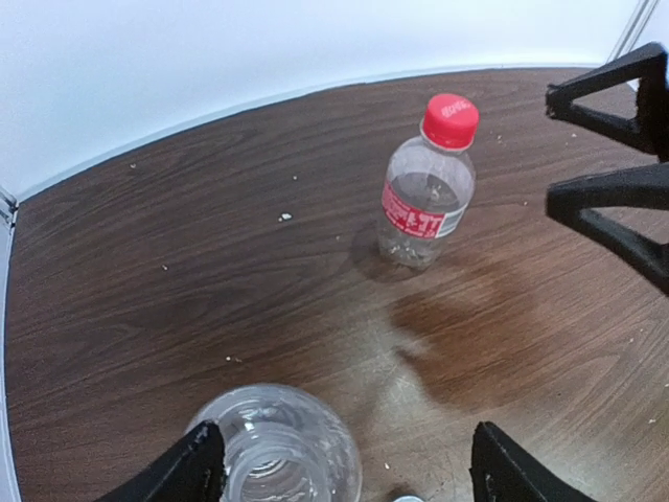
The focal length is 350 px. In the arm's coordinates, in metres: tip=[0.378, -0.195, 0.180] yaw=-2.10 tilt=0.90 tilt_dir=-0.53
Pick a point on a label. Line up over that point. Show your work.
Label: at (414, 222)
Going straight down, the gripper lands at: (344, 435)
Offset right in the picture ≈ 0.046 m
Offset up in the picture ≈ 0.136 m
Picture right, in the arm's axes = (cos(yaw), sin(yaw)) = (cos(-2.10), sin(-2.10)) = (-0.505, -0.863)
Picture up, in the arm's axes = (-sin(yaw), cos(yaw)) = (0.863, -0.505)
Move = offset right * picture right + offset up * picture up = 0.046 * (-0.505, -0.863) + 0.136 * (0.863, -0.505) = (0.094, -0.108) m
Goal = tip + move = (0.378, -0.195) + (0.094, -0.108) = (0.472, -0.303) m
Length of the move = sqrt(0.094^2 + (-0.108)^2) = 0.143 m
Lined up before the move (within 0.02 m)? 0.143 >= 0.02, so no
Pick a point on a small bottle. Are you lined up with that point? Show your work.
Small bottle: at (431, 177)
Going straight down, the gripper lands at: (344, 435)
Offset right in the picture ≈ 0.051 m
Offset up in the picture ≈ 0.145 m
Picture right, in the arm's axes = (cos(yaw), sin(yaw)) = (cos(-2.10), sin(-2.10)) = (-0.505, -0.863)
Picture up, in the arm's axes = (-sin(yaw), cos(yaw)) = (0.863, -0.505)
Move = offset right * picture right + offset up * picture up = 0.051 * (-0.505, -0.863) + 0.145 * (0.863, -0.505) = (0.099, -0.117) m
Goal = tip + move = (0.378, -0.195) + (0.099, -0.117) = (0.477, -0.312) m
Length of the move = sqrt(0.099^2 + (-0.117)^2) = 0.153 m
Lined up (within 0.02 m)? 0.153 >= 0.02, so no
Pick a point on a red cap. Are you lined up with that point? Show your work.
Red cap: at (452, 115)
Going straight down, the gripper lands at: (344, 435)
Offset right in the picture ≈ 0.056 m
Offset up in the picture ≈ 0.154 m
Picture right, in the arm's axes = (cos(yaw), sin(yaw)) = (cos(-2.10), sin(-2.10)) = (-0.505, -0.863)
Picture up, in the arm's axes = (-sin(yaw), cos(yaw)) = (0.863, -0.505)
Move = offset right * picture right + offset up * picture up = 0.056 * (-0.505, -0.863) + 0.154 * (0.863, -0.505) = (0.105, -0.126) m
Goal = tip + move = (0.378, -0.195) + (0.105, -0.126) = (0.483, -0.321) m
Length of the move = sqrt(0.105^2 + (-0.126)^2) = 0.164 m
Lined up (within 0.02 m)? 0.164 >= 0.02, so no
